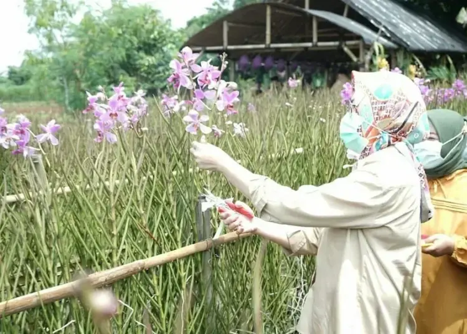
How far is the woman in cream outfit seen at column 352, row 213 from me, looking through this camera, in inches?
96.1 inches, roughly.

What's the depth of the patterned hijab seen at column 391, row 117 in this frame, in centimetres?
About 249.3 centimetres.

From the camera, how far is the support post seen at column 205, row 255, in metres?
3.001 metres.

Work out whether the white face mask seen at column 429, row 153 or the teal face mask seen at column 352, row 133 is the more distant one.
Looks like the white face mask.

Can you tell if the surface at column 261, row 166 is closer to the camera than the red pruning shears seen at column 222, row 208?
no

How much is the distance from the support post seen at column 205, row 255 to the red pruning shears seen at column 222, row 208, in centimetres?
My estimate is 37.6 centimetres.

